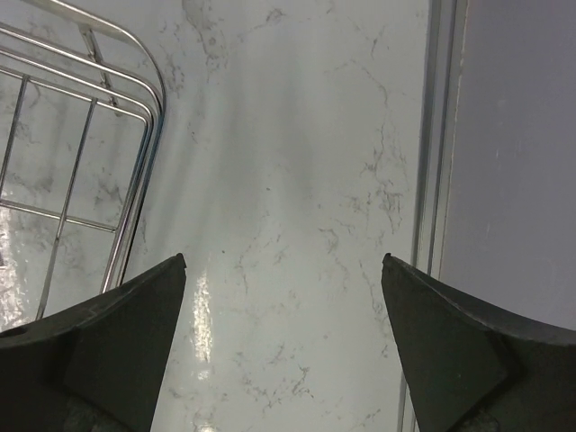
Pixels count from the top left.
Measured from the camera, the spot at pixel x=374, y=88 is 24.6 cm away.
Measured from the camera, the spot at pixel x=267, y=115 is 22.8 cm away.
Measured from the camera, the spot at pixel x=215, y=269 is 23.7 cm away.
